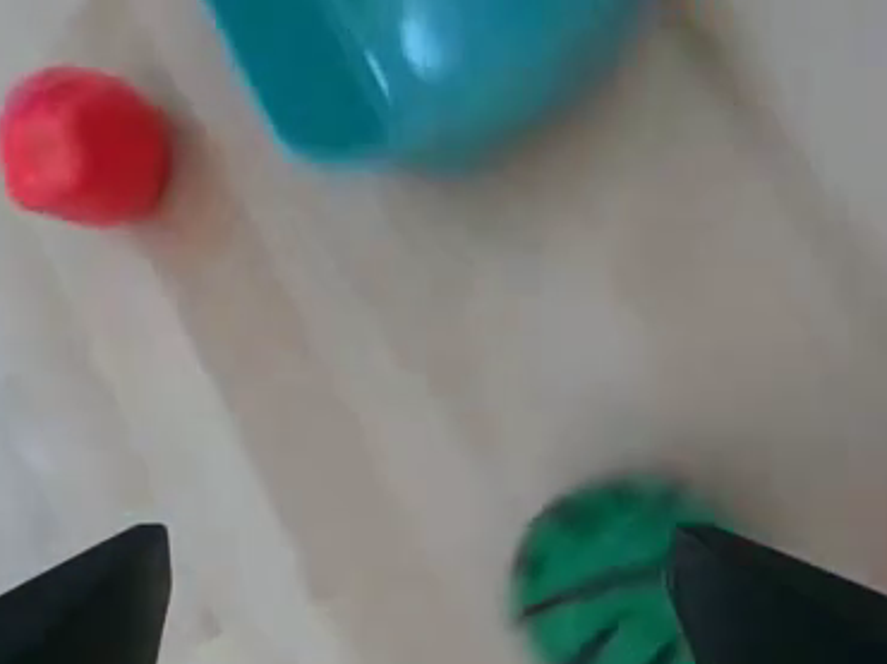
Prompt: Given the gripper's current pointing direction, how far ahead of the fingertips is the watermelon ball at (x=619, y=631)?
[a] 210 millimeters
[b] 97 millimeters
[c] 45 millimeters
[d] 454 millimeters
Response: [c] 45 millimeters

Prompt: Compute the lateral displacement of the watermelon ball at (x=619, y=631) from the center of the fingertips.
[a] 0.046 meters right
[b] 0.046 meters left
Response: [a] 0.046 meters right

